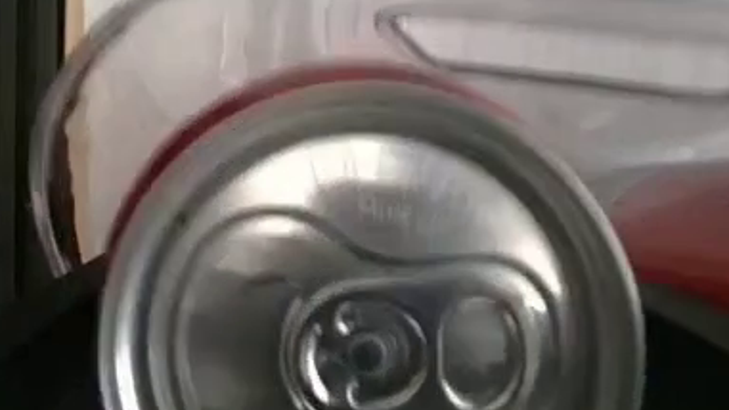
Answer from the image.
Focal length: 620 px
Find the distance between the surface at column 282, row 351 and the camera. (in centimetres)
8.0 cm
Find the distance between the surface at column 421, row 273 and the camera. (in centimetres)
8.1 cm
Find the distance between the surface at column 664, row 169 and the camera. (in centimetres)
20.5 cm
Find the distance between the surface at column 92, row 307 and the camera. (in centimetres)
8.5 cm
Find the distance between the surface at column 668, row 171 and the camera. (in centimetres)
20.5 cm
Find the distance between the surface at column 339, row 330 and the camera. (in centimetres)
8.0 cm
